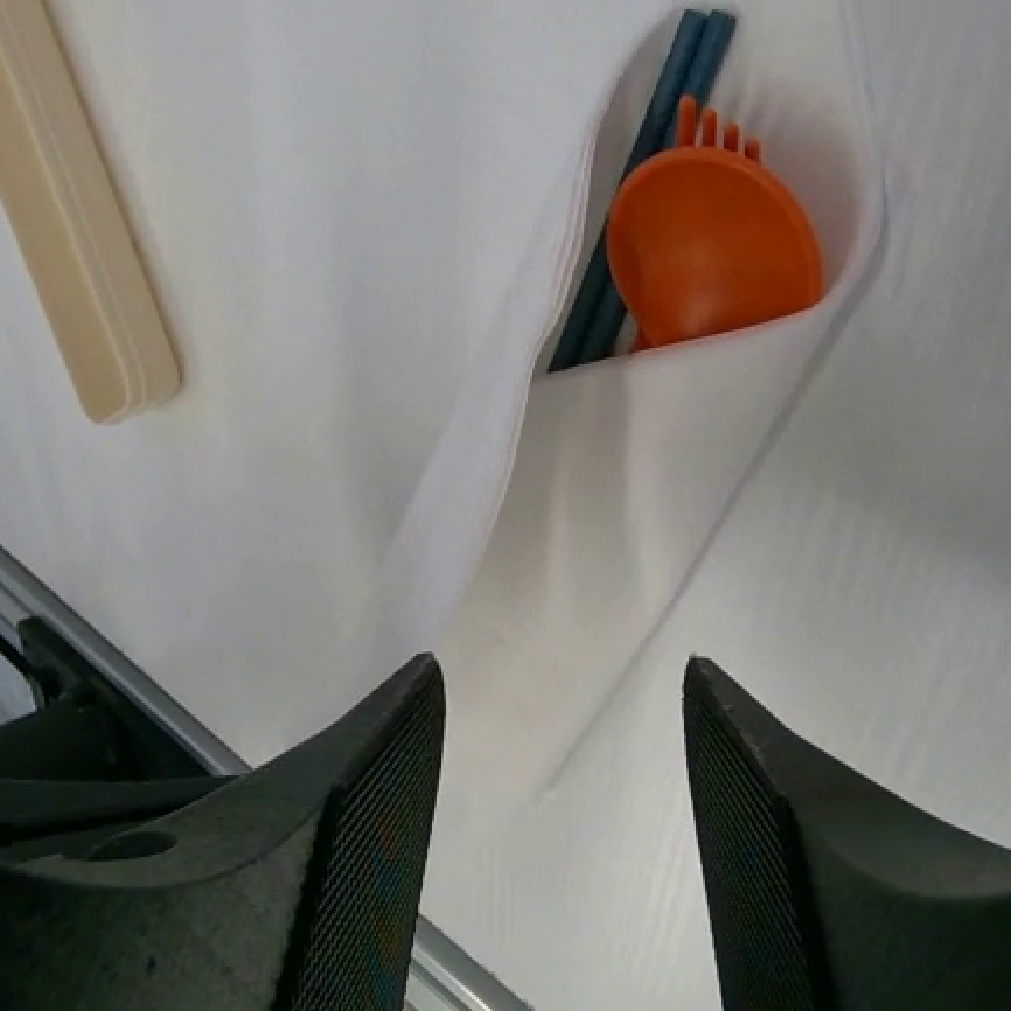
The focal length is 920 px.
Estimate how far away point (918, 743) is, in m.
0.18
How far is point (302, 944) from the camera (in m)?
0.07
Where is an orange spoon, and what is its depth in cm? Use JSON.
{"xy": [715, 250], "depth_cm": 16.2}
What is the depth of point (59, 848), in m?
0.15
